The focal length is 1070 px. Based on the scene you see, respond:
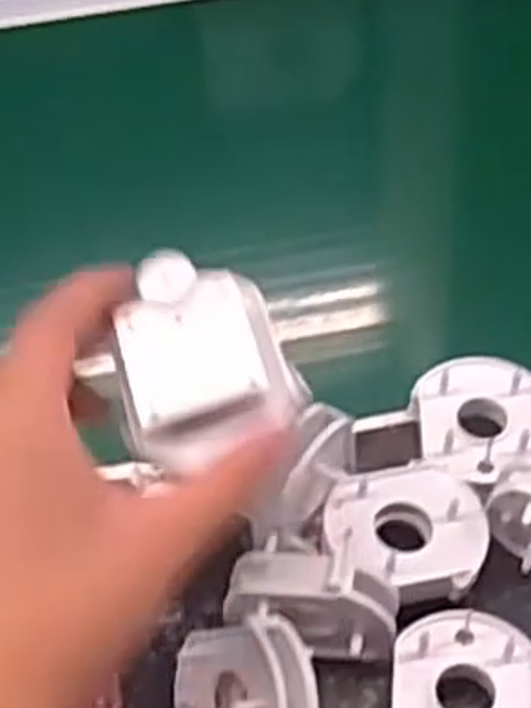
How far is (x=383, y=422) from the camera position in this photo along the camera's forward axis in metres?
0.535

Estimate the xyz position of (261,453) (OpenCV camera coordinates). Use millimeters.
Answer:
(-1, 33, 349)

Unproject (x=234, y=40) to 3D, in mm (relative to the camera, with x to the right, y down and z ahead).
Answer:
(-25, -262, 903)

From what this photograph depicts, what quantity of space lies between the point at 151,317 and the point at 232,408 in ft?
0.143

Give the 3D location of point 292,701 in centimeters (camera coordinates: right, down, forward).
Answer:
(1.0, 13.0, 39.5)

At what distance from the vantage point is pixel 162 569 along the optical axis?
0.331 meters

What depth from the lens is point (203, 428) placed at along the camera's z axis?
0.364 m

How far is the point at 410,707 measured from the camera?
421 millimetres

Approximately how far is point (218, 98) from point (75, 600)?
0.697 m

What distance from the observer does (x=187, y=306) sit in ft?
1.213

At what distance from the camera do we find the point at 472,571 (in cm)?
45.0

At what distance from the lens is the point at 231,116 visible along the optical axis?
96.1 centimetres

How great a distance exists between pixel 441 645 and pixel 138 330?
182 mm

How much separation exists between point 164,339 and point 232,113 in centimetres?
62.9

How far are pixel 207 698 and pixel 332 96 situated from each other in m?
0.640

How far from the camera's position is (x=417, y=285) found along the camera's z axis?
3.540ft

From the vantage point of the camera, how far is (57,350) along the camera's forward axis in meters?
0.337

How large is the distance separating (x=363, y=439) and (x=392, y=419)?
0.018 metres
